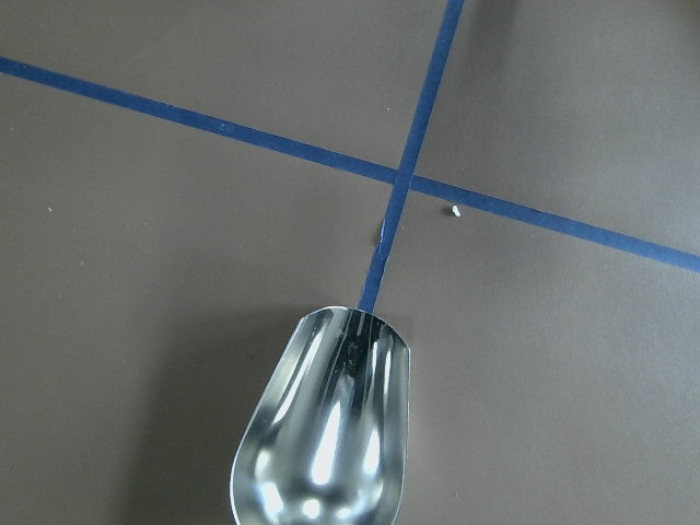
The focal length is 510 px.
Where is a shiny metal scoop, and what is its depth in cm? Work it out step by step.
Pixel: (322, 454)
Edges: (253, 416), (407, 416)
Span in pixels = 407 − 253 = 154 px
Physical span ≈ 9.2 cm
Distance from the camera = focal length × physical span ÷ span in pixels = 510 × 9.2 ÷ 154 = 30.5 cm
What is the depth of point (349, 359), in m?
0.306
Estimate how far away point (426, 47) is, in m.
0.328
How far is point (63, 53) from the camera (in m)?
0.329
